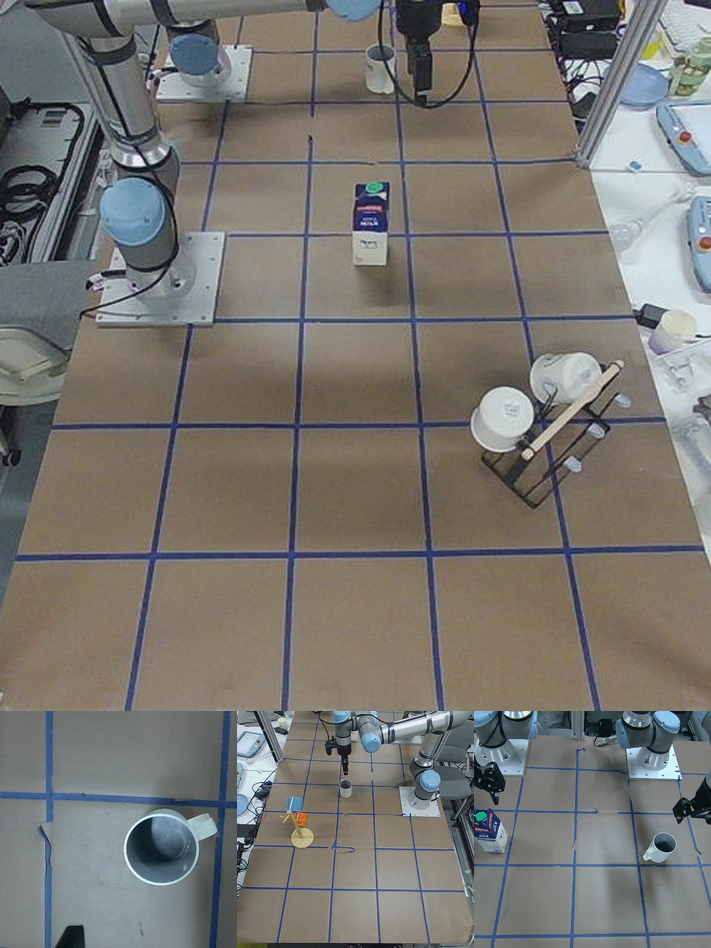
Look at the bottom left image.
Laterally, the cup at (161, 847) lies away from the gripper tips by 0.007 meters left.
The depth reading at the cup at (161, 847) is 0.411 meters.
